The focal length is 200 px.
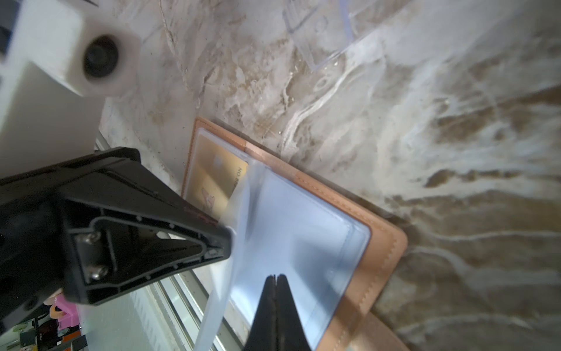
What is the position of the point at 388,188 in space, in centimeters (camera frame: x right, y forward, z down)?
(4.9, 8.7, 0.6)

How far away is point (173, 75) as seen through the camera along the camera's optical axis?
0.639 ft

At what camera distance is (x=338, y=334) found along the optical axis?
0.326ft

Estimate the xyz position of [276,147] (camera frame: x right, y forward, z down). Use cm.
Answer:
(-0.1, 12.2, -1.5)

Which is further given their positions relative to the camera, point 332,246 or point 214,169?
point 214,169

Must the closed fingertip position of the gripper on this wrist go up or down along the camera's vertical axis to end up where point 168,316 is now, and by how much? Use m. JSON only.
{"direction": "down", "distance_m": 0.098}

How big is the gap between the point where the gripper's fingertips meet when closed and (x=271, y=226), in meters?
0.035

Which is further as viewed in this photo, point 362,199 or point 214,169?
point 214,169

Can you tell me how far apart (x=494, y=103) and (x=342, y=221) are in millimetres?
68

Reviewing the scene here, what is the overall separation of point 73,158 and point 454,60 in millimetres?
197

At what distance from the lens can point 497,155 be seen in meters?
0.067

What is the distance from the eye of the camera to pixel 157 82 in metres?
0.216

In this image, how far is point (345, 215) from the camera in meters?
0.096

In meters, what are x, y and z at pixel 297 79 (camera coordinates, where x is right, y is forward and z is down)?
(0.012, 0.112, -0.050)

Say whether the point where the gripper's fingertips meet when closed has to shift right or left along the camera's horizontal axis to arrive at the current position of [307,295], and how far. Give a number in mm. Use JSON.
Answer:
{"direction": "right", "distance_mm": 18}

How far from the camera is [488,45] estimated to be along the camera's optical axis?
0.067m

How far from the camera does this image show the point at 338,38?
0.319 ft

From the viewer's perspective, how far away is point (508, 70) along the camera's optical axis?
0.065 m

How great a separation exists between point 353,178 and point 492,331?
2.69 inches

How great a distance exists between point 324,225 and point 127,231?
112 mm

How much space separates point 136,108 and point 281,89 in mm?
232

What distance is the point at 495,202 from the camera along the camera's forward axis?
0.067 m

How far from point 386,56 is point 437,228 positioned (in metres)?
0.070

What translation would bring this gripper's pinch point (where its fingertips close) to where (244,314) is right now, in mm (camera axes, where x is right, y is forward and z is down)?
(-23, 49, 46)

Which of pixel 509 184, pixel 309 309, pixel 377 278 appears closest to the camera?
pixel 509 184

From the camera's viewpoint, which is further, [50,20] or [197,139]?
[197,139]

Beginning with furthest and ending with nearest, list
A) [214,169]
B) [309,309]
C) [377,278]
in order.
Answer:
[214,169]
[309,309]
[377,278]
